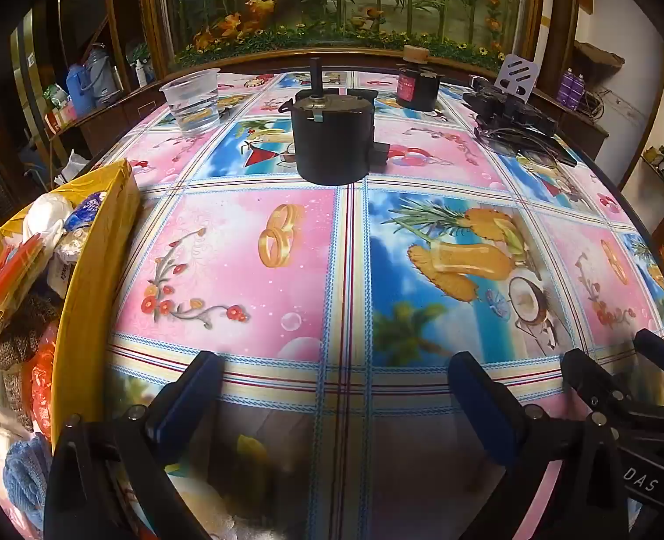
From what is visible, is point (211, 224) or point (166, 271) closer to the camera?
point (166, 271)

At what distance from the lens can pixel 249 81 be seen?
0.421 meters

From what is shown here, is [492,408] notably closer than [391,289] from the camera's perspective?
Yes

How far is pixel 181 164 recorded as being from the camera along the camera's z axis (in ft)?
0.746

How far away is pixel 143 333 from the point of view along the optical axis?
0.392ft

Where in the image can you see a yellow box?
(96,260)

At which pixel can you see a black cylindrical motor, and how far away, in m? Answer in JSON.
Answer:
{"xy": [332, 133], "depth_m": 0.157}

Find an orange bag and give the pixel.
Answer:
(43, 383)

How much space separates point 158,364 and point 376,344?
4.34 inches

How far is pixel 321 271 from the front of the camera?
14.5cm

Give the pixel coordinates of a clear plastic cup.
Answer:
(192, 100)

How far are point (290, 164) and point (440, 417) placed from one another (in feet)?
0.679

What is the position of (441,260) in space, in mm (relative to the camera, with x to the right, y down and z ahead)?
(64, -6, 149)

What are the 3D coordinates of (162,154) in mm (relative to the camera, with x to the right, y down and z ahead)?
(-198, -136, 249)

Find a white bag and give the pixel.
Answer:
[45, 219]

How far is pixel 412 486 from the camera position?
7.9 cm

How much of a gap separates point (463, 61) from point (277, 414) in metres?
1.445

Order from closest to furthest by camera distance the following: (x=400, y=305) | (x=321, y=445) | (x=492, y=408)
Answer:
1. (x=492, y=408)
2. (x=321, y=445)
3. (x=400, y=305)

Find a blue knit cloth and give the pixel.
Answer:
(28, 475)

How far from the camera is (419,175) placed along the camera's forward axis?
0.202 meters

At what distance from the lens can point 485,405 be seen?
71 mm

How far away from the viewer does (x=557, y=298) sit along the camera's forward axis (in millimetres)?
130

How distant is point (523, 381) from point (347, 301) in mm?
103
